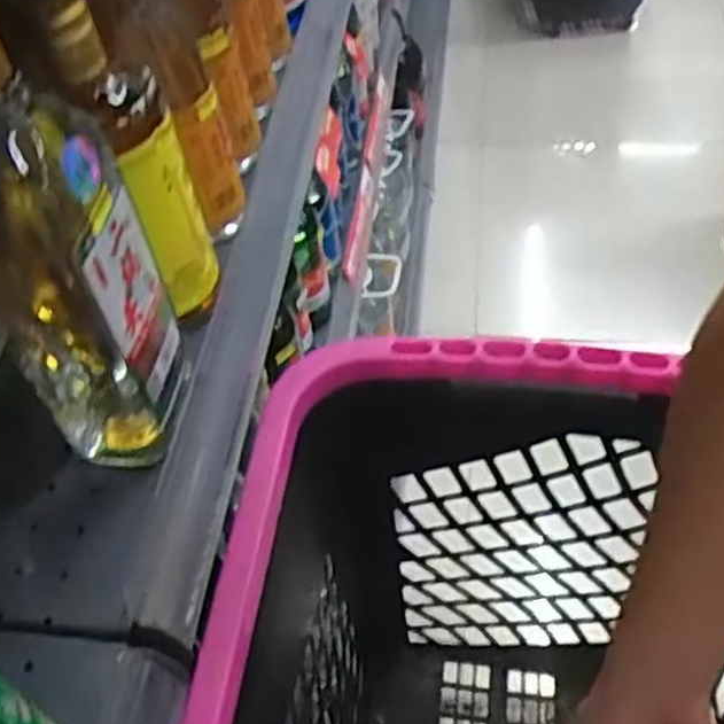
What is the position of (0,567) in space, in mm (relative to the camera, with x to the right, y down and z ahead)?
(-179, 102, 409)

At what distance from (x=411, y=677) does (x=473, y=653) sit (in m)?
0.070

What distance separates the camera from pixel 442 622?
2.810ft

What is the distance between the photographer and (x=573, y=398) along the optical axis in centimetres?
60.4

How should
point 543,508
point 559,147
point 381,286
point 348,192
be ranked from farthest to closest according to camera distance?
1. point 559,147
2. point 381,286
3. point 348,192
4. point 543,508

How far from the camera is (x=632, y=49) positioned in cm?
214.0

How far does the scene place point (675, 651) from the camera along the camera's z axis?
460 millimetres

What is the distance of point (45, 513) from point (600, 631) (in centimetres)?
57.6

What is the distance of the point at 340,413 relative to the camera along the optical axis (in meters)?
0.606

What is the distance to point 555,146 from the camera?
213.9cm

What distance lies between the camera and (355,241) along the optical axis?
3.383ft

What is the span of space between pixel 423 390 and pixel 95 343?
0.894 feet

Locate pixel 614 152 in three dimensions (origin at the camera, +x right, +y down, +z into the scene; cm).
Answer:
(68.0, -56.7, 234.3)

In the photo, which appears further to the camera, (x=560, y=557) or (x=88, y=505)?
(x=560, y=557)

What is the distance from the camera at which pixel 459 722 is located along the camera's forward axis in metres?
0.877

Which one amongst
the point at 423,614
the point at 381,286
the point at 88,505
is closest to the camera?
the point at 88,505

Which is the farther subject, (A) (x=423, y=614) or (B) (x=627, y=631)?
(A) (x=423, y=614)

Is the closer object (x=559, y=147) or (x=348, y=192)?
(x=348, y=192)

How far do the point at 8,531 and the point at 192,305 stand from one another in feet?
0.545

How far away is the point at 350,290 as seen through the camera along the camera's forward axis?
1032 mm

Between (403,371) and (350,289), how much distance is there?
455 mm

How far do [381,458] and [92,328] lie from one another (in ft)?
1.075

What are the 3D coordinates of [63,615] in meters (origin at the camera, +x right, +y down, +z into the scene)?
(-0.144, 0.122, 0.398)
